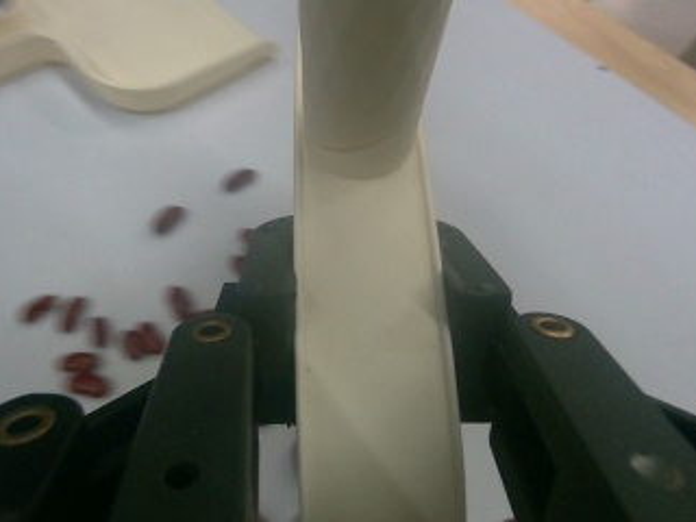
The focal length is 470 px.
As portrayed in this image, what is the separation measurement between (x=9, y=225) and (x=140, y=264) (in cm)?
6.3

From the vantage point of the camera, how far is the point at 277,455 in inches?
6.92

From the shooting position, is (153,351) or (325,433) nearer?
(325,433)

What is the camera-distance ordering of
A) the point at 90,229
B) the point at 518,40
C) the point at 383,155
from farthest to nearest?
1. the point at 518,40
2. the point at 90,229
3. the point at 383,155

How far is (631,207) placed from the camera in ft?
0.892

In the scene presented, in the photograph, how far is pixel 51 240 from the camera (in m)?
0.203

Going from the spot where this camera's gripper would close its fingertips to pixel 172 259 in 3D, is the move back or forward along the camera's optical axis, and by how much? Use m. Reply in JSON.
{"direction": "forward", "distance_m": 0.096}

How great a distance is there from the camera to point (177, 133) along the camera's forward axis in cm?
24.4

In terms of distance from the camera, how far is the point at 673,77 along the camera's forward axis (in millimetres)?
372

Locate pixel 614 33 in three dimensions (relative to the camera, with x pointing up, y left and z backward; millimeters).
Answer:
(181, -211, -387)

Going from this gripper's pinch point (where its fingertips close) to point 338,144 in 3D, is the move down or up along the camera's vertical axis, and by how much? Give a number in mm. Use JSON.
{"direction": "up", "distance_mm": 29}

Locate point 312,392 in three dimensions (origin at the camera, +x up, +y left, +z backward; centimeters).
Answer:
(-2.1, 0.6, -7.6)

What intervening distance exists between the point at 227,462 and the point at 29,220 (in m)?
0.209

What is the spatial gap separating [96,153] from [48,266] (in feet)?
0.217

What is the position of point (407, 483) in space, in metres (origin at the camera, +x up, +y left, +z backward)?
(-0.034, -0.009, -0.072)

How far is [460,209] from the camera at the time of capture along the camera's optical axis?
250 mm

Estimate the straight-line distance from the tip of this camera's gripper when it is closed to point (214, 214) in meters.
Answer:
0.132

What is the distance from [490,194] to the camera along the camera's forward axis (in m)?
0.259

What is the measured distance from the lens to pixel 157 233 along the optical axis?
0.701ft

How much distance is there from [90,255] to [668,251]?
290 millimetres

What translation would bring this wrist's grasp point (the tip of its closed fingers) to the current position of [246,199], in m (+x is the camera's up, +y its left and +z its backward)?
(0.037, 0.052, -0.119)

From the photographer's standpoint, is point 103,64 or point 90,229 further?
point 103,64

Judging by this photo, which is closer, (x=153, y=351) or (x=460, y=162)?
(x=153, y=351)

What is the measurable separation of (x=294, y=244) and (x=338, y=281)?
1.1cm

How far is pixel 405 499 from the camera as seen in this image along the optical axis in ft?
0.234

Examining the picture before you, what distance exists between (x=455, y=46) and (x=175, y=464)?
328 mm

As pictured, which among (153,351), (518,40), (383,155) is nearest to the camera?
(383,155)
